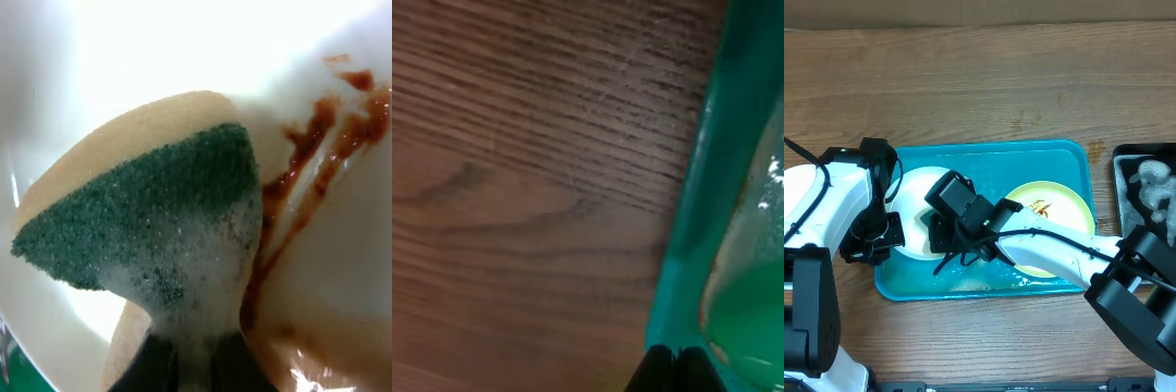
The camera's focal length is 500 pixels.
Prompt: Not the pixel distance, the real one: how far is the spot at pixel column 447, row 128 from the spot at pixel column 593, row 211? Reply in plain English.
Response: Straight-line distance, the spot at pixel column 447, row 128 to the spot at pixel column 593, row 211: 40 millimetres.

Prompt: What's the distance from my viewpoint to the wet tray seen at column 711, row 181? Reply in plain English.
Response: Relative to the camera, the wet tray seen at column 711, row 181 sits at a depth of 105 millimetres.

Prompt: Work out how far the wet tray seen at column 711, row 181 is from the spot at pixel column 568, row 91. Reply in plain English.
Response: The spot at pixel column 568, row 91 lies at a distance from the wet tray seen at column 711, row 181 of about 36 millimetres.

Prompt: how far away is the spot at pixel column 578, row 278 from the spot at pixel column 414, row 15
Reply in plain English.
Response: The distance of the spot at pixel column 414, row 15 from the spot at pixel column 578, row 278 is about 79 millimetres.

Prompt: Please tell me the depth of the spot at pixel column 772, row 195 as seen from the camera. Reply in plain English.
Response: Measured from the camera, the spot at pixel column 772, row 195 is 102 millimetres away.

